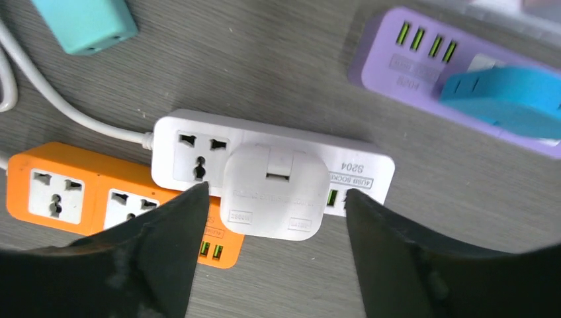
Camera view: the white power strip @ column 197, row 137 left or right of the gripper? The white power strip @ column 197, row 137? left.
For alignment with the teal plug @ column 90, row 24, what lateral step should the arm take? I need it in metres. About 0.11 metres to the left.
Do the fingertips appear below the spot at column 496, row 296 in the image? No.
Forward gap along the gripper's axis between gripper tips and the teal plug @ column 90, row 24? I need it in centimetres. 8 centimetres from the fingertips.
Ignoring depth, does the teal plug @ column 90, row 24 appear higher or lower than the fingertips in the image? In the image, the teal plug @ column 90, row 24 appears higher than the fingertips.
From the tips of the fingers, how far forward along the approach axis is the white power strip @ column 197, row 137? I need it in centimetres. 4 centimetres more.
